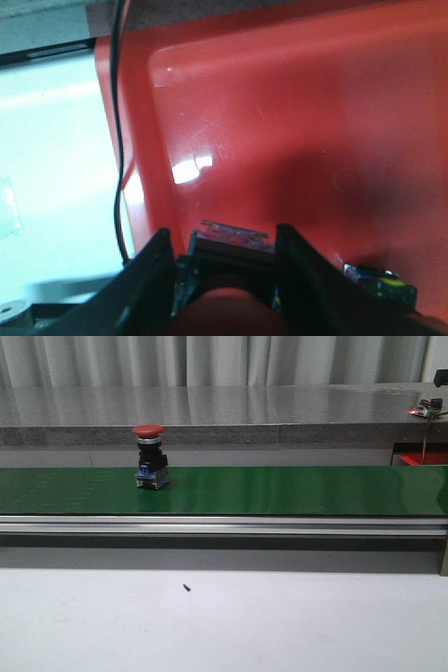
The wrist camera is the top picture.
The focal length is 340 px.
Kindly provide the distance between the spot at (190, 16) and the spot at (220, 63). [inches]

1.3

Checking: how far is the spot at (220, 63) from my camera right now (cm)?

22.1

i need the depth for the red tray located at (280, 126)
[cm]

22.3

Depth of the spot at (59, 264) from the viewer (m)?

0.230

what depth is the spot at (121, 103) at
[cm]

19.4

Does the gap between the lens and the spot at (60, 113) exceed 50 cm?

nope

